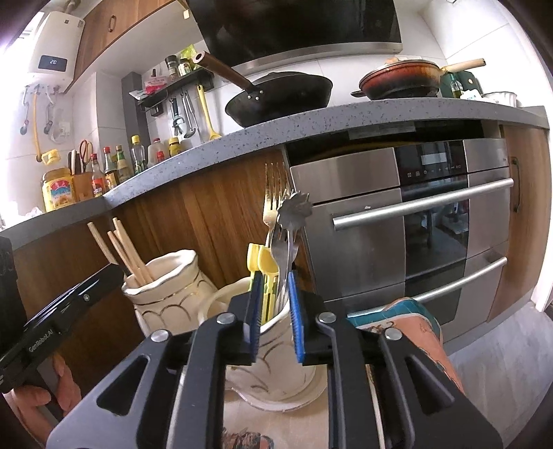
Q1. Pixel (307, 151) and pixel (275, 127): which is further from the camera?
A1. Pixel (307, 151)

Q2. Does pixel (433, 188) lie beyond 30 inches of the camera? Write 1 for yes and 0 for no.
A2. 0

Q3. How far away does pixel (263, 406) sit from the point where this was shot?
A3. 5.7 inches

